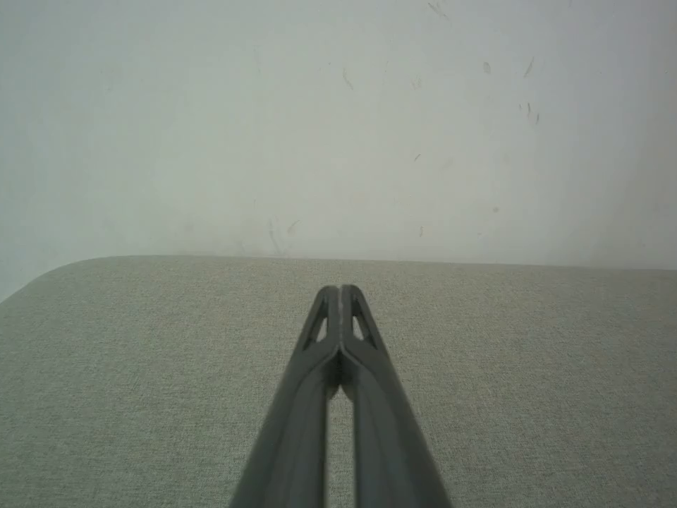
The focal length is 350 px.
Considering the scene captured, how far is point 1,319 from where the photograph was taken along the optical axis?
14.51 inches

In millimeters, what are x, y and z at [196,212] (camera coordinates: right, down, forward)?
(-243, -71, 597)

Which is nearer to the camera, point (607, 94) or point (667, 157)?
point (607, 94)

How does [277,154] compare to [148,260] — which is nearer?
[148,260]

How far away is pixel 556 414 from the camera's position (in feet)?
0.824

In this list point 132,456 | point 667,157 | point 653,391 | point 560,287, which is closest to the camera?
point 132,456

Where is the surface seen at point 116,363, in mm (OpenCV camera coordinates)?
(-187, 92, 297)

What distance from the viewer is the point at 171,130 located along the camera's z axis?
52.8cm

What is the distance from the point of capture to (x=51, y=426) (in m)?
0.246

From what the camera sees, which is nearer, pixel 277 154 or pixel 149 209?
pixel 277 154

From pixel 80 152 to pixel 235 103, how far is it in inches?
10.38

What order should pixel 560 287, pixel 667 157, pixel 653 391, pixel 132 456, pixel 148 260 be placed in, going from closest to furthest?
pixel 132 456
pixel 653 391
pixel 560 287
pixel 148 260
pixel 667 157

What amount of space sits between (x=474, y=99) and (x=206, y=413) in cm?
51.8

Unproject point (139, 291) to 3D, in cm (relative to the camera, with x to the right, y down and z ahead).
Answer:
(-22.7, 4.3, 40.2)

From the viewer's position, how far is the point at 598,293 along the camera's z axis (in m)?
0.413

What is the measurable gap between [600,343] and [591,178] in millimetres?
366

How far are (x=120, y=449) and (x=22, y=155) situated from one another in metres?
0.558

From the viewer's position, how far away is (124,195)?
0.581 meters

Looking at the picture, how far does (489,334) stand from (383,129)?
0.340m

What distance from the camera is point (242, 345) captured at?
12.26 inches

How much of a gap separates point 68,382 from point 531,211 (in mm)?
660

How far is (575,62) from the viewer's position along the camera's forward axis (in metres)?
0.473

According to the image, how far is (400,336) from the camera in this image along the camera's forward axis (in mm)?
323
